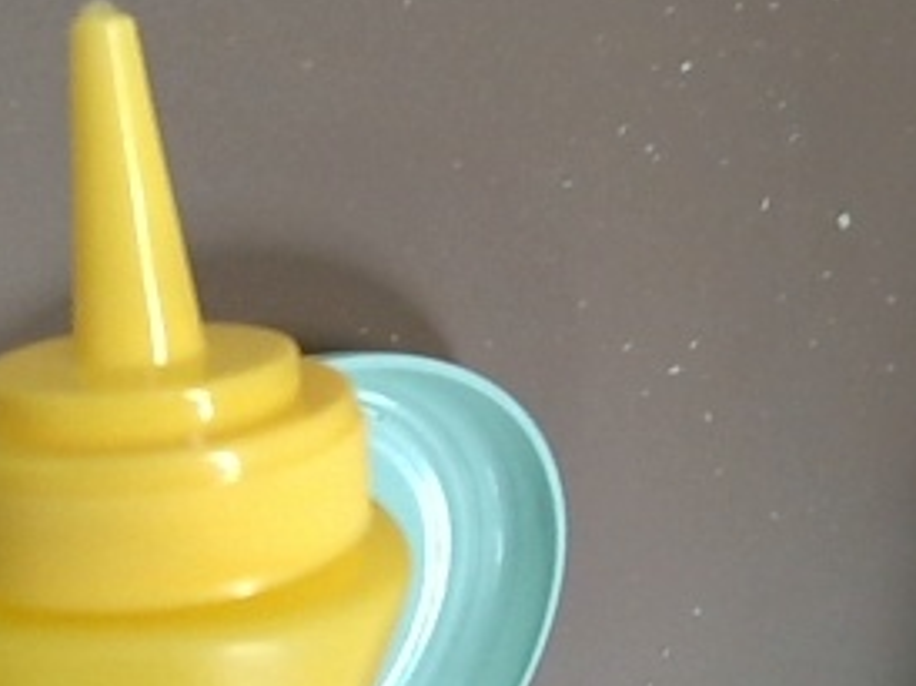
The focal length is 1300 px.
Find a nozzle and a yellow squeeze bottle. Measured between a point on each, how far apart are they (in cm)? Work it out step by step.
Nozzle: at (138, 309), depth ≈ 11.0 cm
Yellow squeeze bottle: at (152, 614), depth ≈ 10.6 cm
Difference in the image plane ≈ 2.6 cm
Depth difference = 11.0 - 10.6 = 0.4 cm
Straight-line distance = √(difference in the image plane² + depth difference²) = √(2.6² + 0.4²) = 2.6 cm
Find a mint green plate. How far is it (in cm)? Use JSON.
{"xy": [463, 476], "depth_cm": 35.1}
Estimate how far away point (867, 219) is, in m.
0.431
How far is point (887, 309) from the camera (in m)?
0.470
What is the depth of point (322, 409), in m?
0.112
